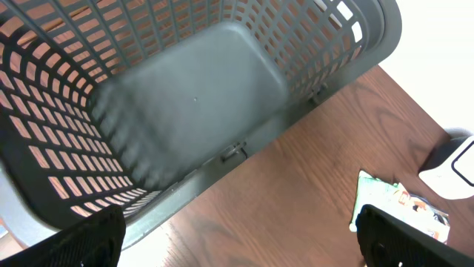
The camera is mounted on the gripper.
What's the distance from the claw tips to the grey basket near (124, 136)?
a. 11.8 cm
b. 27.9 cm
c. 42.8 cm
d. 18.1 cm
c. 42.8 cm
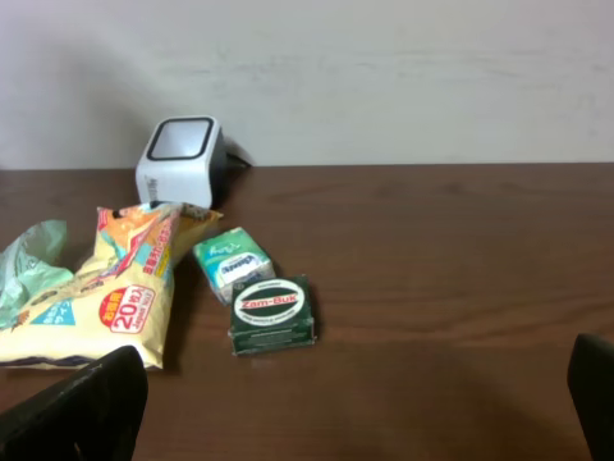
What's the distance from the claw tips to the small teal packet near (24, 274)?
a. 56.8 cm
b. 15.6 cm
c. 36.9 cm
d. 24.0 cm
c. 36.9 cm
